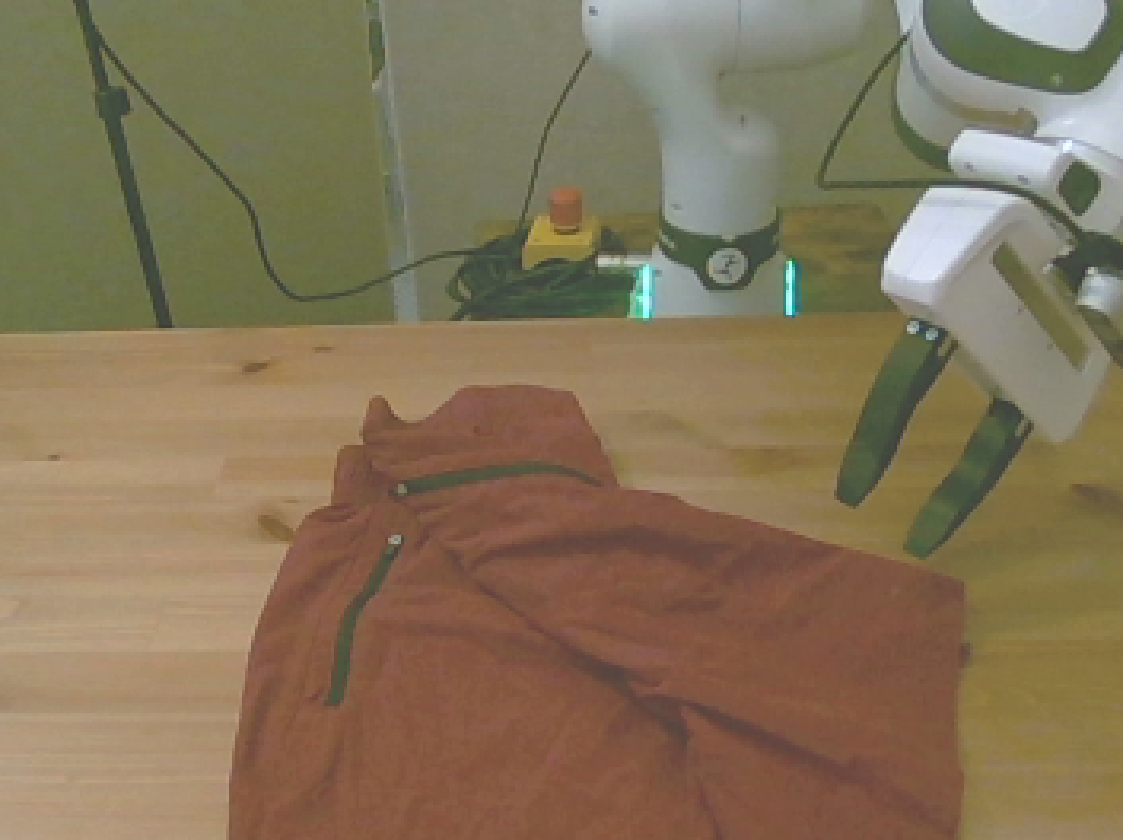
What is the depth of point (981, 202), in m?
0.614
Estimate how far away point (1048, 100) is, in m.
0.660
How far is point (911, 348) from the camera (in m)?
0.645
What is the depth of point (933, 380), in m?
0.645
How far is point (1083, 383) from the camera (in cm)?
71.8
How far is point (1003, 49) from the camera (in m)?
0.651
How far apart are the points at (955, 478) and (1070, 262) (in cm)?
13.7
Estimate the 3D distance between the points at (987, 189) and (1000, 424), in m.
0.153
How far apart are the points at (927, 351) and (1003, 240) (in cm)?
6.7
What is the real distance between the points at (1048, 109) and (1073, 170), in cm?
6.7
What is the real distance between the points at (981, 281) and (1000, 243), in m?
0.021
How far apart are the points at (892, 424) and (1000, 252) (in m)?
0.102
